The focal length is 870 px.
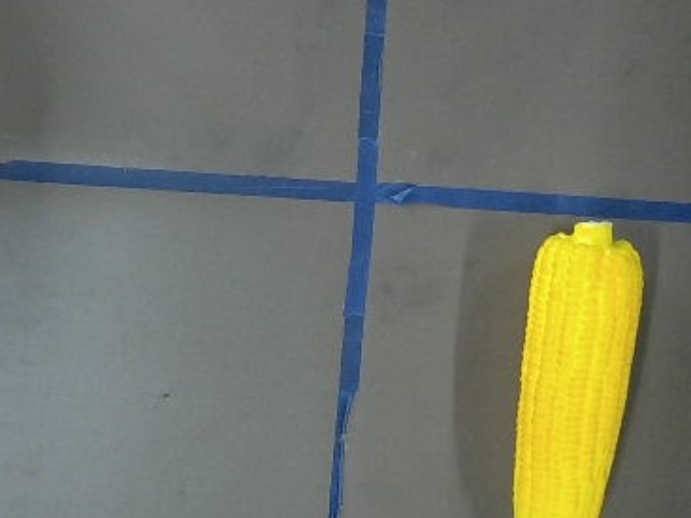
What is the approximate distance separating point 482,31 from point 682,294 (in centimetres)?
16.5

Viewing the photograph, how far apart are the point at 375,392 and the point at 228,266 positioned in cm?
9.8

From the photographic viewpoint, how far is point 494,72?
42.3 cm

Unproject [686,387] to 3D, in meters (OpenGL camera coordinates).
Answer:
(0.173, -0.065, -0.452)

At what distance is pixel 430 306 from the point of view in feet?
1.440

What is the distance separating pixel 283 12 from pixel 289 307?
14.4 centimetres

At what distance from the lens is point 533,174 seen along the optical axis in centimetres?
43.1

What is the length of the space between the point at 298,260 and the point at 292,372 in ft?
0.186

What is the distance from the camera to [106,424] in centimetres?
44.0

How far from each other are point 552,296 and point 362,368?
0.333ft

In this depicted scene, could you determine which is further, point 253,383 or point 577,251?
point 253,383

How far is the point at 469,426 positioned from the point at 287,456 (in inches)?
3.72

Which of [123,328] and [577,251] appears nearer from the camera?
[577,251]

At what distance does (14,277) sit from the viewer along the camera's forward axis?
427 millimetres

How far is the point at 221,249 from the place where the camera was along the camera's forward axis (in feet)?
1.410

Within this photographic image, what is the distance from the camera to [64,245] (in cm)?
42.6

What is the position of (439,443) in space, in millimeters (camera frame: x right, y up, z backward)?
(48, -94, -450)

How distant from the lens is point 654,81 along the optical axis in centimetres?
42.7

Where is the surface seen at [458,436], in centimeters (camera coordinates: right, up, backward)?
(5.7, -9.0, -45.0)

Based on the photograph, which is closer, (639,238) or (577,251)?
(577,251)

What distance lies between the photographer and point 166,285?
0.431 meters
